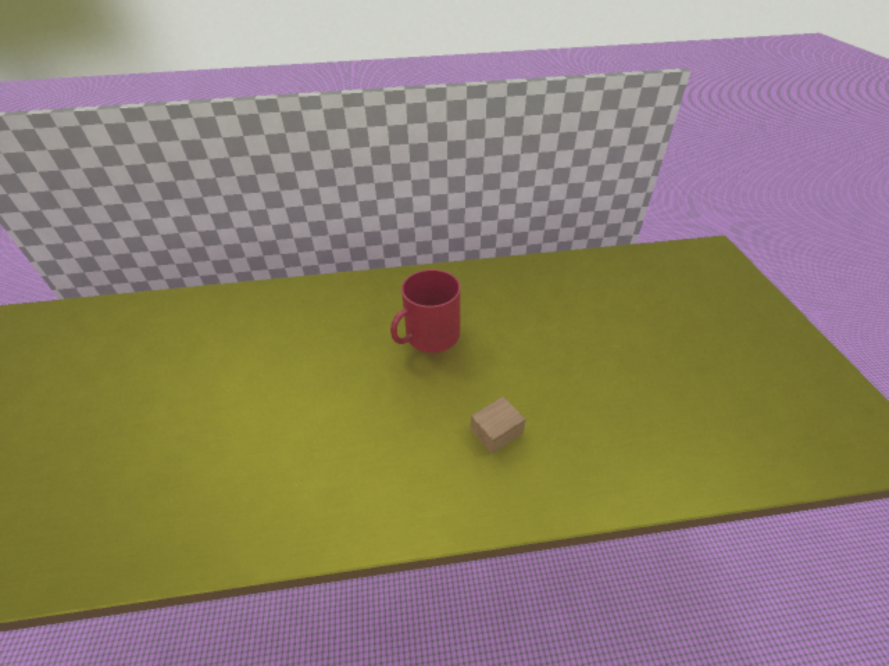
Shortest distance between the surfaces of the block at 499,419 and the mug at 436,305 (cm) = 14 cm
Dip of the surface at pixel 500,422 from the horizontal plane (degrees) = 0 deg
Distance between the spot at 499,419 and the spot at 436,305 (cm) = 19 cm
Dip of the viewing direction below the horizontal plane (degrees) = 45 deg
